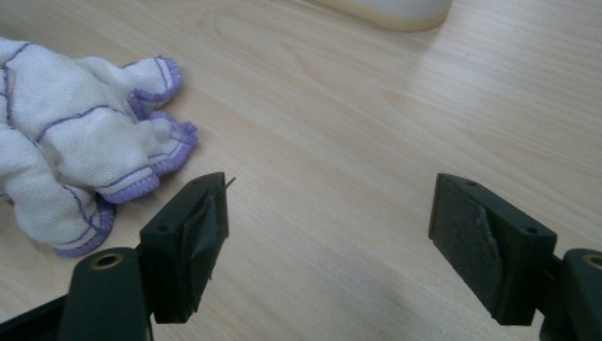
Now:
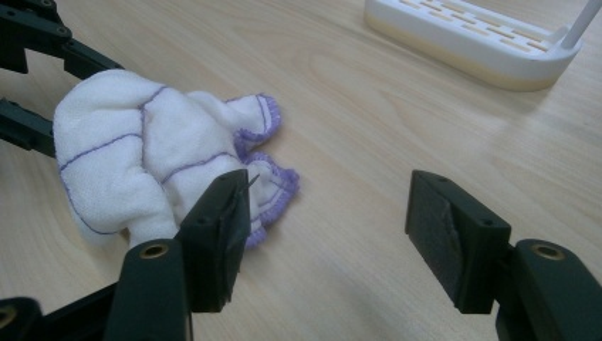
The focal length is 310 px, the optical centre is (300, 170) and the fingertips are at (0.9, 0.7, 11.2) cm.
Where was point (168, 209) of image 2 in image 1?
[42, 163]
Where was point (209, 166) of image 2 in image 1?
[86, 119]
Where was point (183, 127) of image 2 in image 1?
[52, 81]
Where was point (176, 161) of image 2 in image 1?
[48, 116]
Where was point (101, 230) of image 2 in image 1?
out of view
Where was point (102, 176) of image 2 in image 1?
out of view
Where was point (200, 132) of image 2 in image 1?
[72, 86]
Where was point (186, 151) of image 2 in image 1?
[58, 105]
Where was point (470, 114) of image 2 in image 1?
[368, 57]
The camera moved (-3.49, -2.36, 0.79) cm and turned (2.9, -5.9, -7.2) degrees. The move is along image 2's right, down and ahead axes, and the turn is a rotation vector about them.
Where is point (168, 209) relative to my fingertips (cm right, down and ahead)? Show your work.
Same point in image 1: (42, 163)
Lens distortion: small
Corrected for the turn = (42, 163) rotated by (-2.9, 5.9, 7.2) degrees = (94, 151)
Parallax in x = 94 - 168 = -74 px
Pixels from centre = 94 - 300 = -206 px
Depth = (focal length · move right - pixels from centre · move ahead) / parallax = (310 · (-3.49) - (-206) · 0.79) / (-74) = (-1081.9 - (-162.74)) / (-74) = -919.16 / (-74) = 12.4 cm
Right of the camera = (x - centre x) · depth / focal length = (168 - 300) · 12.4 / 310 = -5.3 cm
Down from the camera = (y - centre y) · depth / focal length = (209 - 170) · 12.4 / 310 = 1.6 cm
From the fingertips = (right, down, depth) - fingertips = (-5.3, 1.6, 12.4) - (0.9, 0.7, 11.2) = (-6.2, 0.9, 1.2) cm
Between the fingers? no
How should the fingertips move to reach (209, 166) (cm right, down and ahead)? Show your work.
Same point in image 1: (86, 119)
Lens distortion: small
Corrected for the turn = (86, 119) rotated by (-2.9, 5.9, 7.2) degrees = (138, 115)
Parallax in x = 138 - 209 = -71 px
Pixels from centre = 138 - 300 = -162 px
Depth = (focal length · move right - pixels from centre · move ahead) / parallax = (310 · (-3.49) - (-162) · 0.79) / (-71) = (-1081.9 - (-127.98)) / (-71) = -953.92 / (-71) = 13.4 cm
Right of the camera = (x - centre x) · depth / focal length = (209 - 300) · 13.4 / 310 = -3.9 cm
Down from the camera = (y - centre y) · depth / focal length = (166 - 170) · 13.4 / 310 = -0.2 cm
From the fingertips = (right, down, depth) - fingertips = (-3.9, -0.2, 13.4) - (0.9, 0.7, 11.2) = (-4.8, -0.9, 2.2) cm
Between the fingers? no
